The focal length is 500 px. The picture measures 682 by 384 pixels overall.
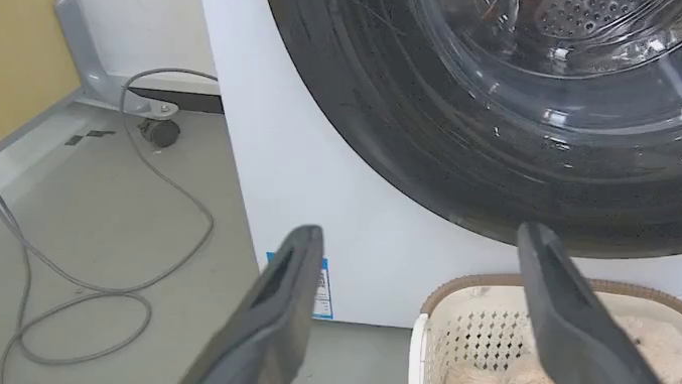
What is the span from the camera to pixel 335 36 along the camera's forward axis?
36.2 centimetres

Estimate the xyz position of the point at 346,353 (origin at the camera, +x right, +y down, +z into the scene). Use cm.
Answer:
(0.6, 20.4, 62.2)

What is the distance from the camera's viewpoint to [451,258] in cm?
51.1

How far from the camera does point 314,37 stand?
36.4 cm

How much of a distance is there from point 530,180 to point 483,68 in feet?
0.34

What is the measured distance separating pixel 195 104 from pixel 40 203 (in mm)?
356

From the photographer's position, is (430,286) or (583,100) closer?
(583,100)

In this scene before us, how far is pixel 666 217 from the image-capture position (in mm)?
378

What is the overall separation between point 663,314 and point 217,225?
2.153 ft

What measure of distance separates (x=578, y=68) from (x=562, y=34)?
0.03 metres

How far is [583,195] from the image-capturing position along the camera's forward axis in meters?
0.39

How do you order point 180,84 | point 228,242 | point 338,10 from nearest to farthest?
point 338,10, point 228,242, point 180,84

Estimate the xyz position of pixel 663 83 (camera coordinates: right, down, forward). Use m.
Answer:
(0.275, -0.095, 0.382)

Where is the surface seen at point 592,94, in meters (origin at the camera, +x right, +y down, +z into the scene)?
(0.223, -0.088, 0.410)

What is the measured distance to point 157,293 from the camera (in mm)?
731

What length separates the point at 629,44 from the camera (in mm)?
393

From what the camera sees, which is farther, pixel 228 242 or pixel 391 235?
pixel 228 242

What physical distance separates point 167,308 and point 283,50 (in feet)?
1.46

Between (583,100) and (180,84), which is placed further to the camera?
(180,84)

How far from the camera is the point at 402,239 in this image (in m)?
0.51

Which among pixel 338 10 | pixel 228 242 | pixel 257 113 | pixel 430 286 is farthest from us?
pixel 228 242

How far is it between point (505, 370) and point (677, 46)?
1.228ft

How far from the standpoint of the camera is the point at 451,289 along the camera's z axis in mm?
491
